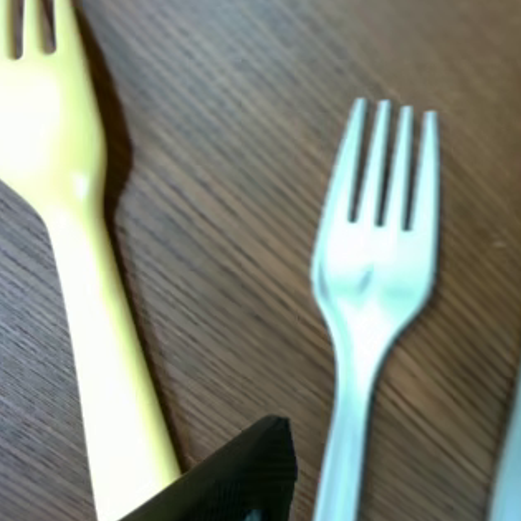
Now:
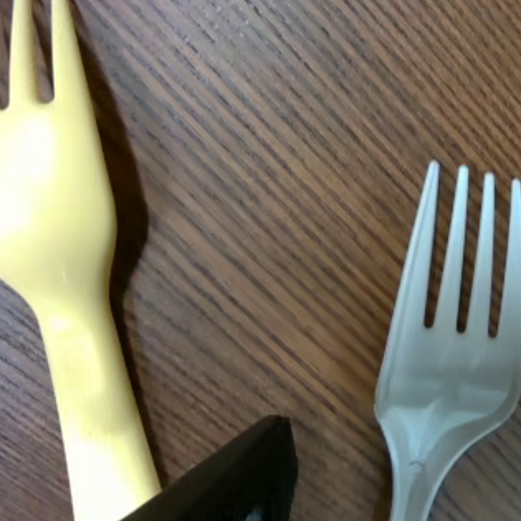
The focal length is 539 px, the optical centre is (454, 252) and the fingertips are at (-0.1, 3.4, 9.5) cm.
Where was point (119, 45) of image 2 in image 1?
[107, 14]
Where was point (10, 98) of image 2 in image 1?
[23, 50]
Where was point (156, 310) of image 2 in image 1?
[141, 225]
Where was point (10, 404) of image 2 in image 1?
[28, 303]
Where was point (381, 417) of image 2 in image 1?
[322, 305]
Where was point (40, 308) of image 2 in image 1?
[48, 219]
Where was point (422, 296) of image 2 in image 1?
[347, 200]
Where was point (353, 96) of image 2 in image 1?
[292, 48]
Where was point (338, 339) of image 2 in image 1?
[289, 248]
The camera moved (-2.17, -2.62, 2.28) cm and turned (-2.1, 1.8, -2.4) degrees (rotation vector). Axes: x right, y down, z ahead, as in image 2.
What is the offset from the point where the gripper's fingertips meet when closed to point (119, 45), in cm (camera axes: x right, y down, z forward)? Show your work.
In image 1: (107, 14)
Lens distortion: small
Without the rotation = (107, 14) rotated by (2.1, -1.8, 2.4) degrees = (87, -31)
Parallax in y = -31 - 45 = -76 px
Pixels from centre = -31 - 252 = -283 px
Depth = (focal length * move down - pixels from centre * move ahead) / parallax = (539 * (-2.62) - (-283) * 2.28) / (-76) = (-1412.18 - (-645.24)) / (-76) = -766.94 / (-76) = 10.1 cm
Right of the camera = (x - centre x) * depth / focal length = (119 - 454) * 10.1 / 539 = -6.3 cm
Down from the camera = (y - centre y) * depth / focal length = (45 - 252) * 10.1 / 539 = -3.9 cm
Offset = (right, down, depth) - fingertips = (-6.3, -3.9, 10.1) - (-0.1, 3.4, 9.5) = (-6.2, -7.3, 0.6) cm
Between the fingers? no
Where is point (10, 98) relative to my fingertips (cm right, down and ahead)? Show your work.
In image 1: (23, 50)
Lens distortion: small
Without the rotation = (23, 50) rotated by (2.1, -1.8, 2.4) degrees = (-3, 2)
Parallax in y = 2 - 98 = -96 px
Pixels from centre = 2 - 252 = -250 px
Depth = (focal length * move down - pixels from centre * move ahead) / parallax = (539 * (-2.62) - (-250) * 2.28) / (-96) = (-1412.18 - (-570)) / (-96) = -842.18 / (-96) = 8.8 cm
Right of the camera = (x - centre x) * depth / focal length = (10 - 454) * 8.8 / 539 = -7.2 cm
Down from the camera = (y - centre y) * depth / focal length = (98 - 252) * 8.8 / 539 = -2.5 cm
Offset = (right, down, depth) - fingertips = (-7.2, -2.5, 8.8) - (-0.1, 3.4, 9.5) = (-7.1, -5.9, -0.7) cm
Between the fingers? no
